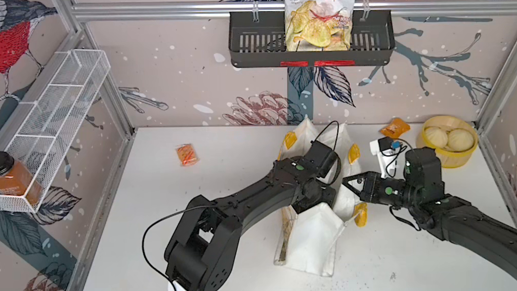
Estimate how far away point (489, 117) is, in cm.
120.9
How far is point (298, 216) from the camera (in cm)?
75.7
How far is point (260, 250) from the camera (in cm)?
95.7
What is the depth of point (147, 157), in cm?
115.9
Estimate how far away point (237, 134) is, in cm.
127.6
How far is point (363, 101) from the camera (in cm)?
122.3
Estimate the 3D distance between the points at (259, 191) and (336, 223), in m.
0.217
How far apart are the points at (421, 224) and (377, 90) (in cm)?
61.3
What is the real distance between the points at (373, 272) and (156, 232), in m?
0.577
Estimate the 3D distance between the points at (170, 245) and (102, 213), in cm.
62.4
